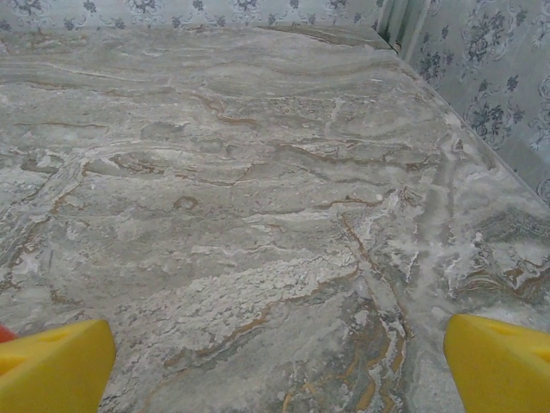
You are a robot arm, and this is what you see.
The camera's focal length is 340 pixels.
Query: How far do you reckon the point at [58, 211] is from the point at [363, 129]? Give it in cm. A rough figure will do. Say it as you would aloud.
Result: Twenty-two centimetres.
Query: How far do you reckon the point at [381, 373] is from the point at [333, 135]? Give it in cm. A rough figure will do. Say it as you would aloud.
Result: Seventeen centimetres.
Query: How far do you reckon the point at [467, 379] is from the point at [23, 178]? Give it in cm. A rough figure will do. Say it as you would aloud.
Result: Twenty-five centimetres.
